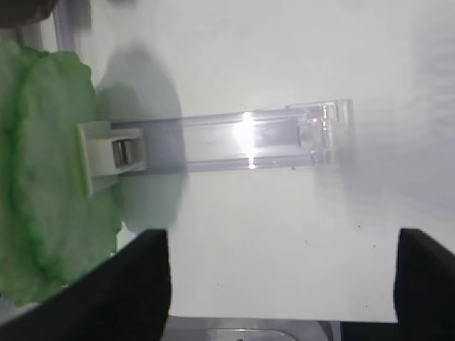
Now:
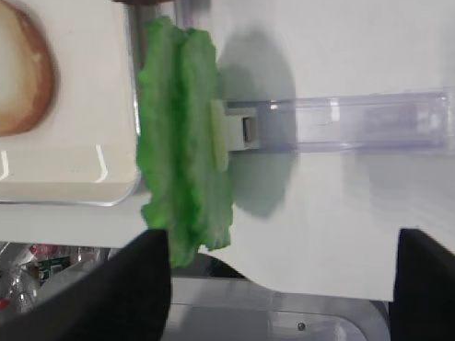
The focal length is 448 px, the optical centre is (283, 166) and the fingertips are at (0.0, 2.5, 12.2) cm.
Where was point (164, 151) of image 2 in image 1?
out of view
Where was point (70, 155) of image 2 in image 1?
out of view
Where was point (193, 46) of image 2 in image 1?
[44, 70]
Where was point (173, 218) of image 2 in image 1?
[8, 254]
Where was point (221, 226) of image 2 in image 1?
[94, 256]
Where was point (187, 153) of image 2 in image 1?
[20, 185]
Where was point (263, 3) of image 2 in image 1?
[144, 20]
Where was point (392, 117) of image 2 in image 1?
[276, 133]
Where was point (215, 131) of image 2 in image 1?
[81, 157]
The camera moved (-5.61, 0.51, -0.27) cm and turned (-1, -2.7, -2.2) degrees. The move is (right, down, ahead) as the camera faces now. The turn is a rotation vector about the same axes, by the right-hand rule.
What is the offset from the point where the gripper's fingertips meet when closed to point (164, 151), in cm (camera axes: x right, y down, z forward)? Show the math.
In image 1: out of view, so can't triangulate
Estimated depth: about 18.3 cm
Right of the camera = (x - centre x) * depth / focal length = (164 - 283) * 18.3 / 448 = -4.9 cm
Down from the camera = (y - centre y) * depth / focal length = (151 - 166) * 18.3 / 448 = -0.6 cm
Offset = (right, down, depth) - fingertips = (-4.9, -0.6, 18.3) - (0.0, 2.5, 12.2) = (-4.9, -3.1, 6.1) cm
If I closed now, would that point be between the fingertips? no
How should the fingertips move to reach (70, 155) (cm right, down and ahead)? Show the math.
In image 1: out of view, so can't triangulate
Estimated depth: about 32.1 cm
Right of the camera: about -15.1 cm
Down from the camera: about -0.7 cm
Offset = (right, down, depth) - fingertips = (-15.1, -0.7, 32.1) - (0.0, 2.5, 12.2) = (-15.1, -3.2, 19.9) cm
If I closed now, would that point be between the fingertips? no
